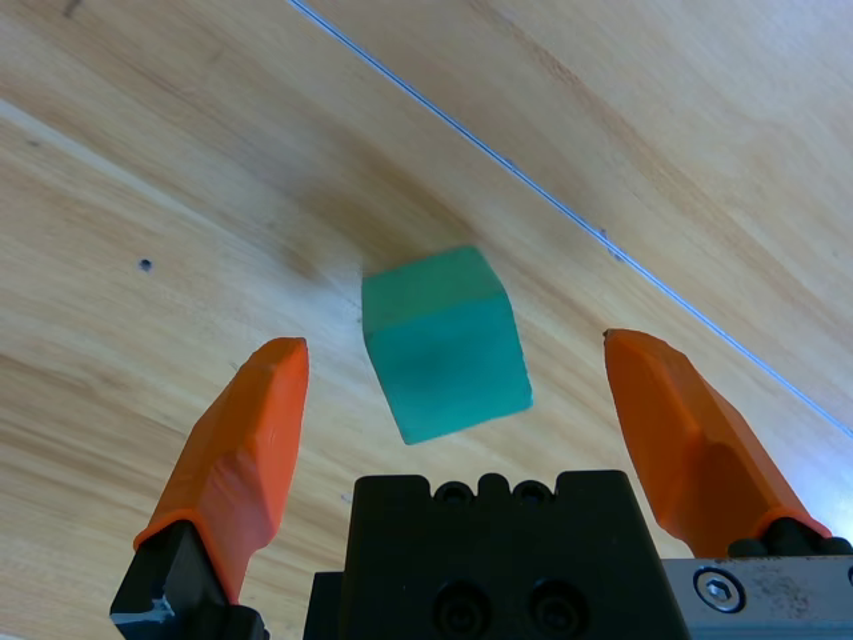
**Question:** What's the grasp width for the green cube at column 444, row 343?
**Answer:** around 4.0 cm

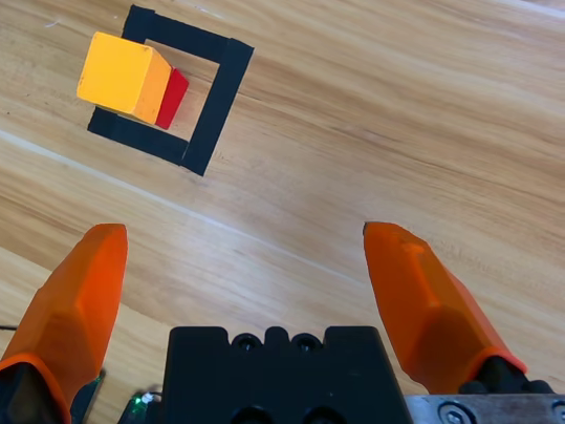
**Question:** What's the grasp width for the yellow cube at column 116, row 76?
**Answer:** around 5.0 cm

